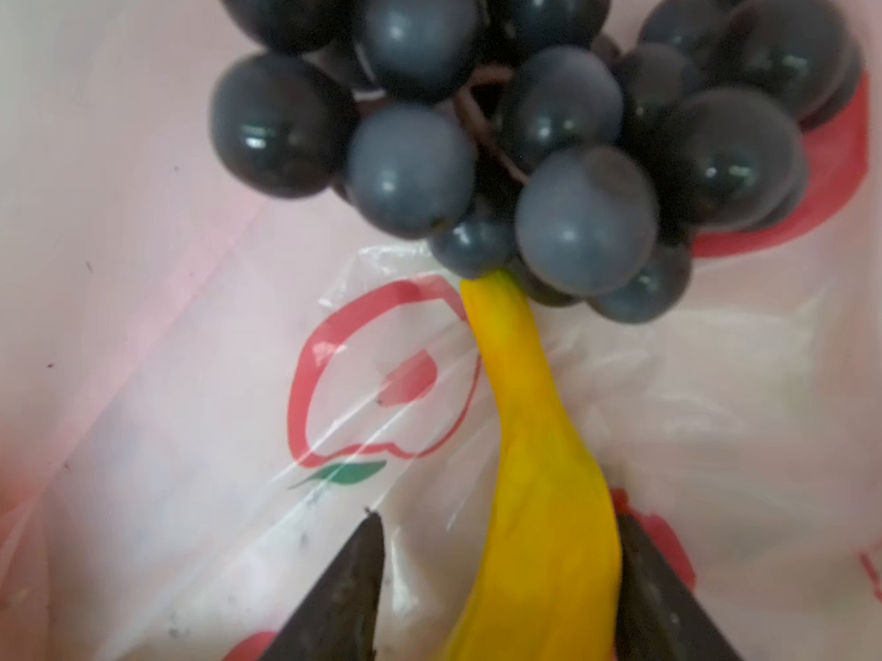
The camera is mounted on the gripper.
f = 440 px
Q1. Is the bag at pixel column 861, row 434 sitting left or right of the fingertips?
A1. right

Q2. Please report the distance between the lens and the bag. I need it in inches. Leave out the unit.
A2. 3.5

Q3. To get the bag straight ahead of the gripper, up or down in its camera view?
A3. up

